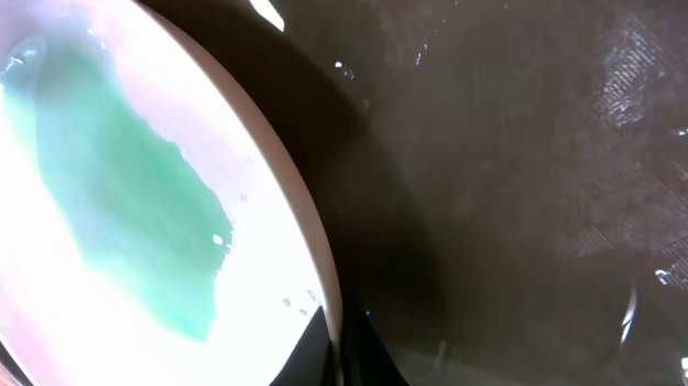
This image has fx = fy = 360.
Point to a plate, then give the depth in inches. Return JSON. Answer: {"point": [244, 281], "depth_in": 4.4}
